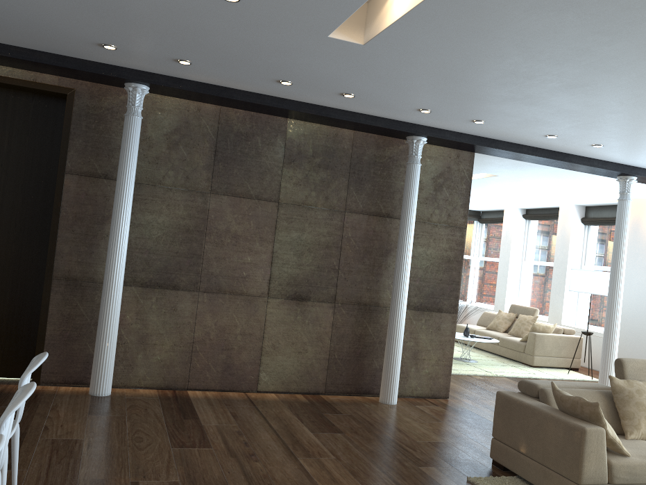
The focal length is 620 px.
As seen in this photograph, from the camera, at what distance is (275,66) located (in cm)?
500

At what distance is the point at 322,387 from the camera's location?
6682 millimetres

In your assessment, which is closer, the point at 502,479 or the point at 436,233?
the point at 502,479

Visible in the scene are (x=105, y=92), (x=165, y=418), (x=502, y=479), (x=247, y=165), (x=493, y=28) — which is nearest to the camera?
(x=493, y=28)

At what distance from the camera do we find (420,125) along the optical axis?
21.4ft

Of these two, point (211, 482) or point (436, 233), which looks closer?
point (211, 482)

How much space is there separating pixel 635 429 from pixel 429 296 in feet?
9.17

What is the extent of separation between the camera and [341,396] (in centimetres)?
673

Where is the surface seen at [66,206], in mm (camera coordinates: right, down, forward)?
(-2421, -345, 5832)

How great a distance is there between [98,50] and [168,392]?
3.23m

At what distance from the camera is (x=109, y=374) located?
18.7 ft

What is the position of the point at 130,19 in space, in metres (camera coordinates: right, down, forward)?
(-1.34, -1.55, 4.29)

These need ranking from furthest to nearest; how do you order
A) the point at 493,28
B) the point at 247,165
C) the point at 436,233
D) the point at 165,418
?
the point at 436,233
the point at 247,165
the point at 165,418
the point at 493,28

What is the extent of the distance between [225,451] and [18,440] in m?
1.54

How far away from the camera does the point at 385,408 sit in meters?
6.39

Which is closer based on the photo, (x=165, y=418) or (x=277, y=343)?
(x=165, y=418)

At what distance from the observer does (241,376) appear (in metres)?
6.40

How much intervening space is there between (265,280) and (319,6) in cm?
336

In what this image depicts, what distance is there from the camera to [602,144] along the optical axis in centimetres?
646

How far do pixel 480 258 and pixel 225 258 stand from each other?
33.5 feet

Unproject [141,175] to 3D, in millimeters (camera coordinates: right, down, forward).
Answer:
(-1776, -657, 6042)

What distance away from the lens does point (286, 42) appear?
4395mm

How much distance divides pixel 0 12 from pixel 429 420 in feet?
16.7
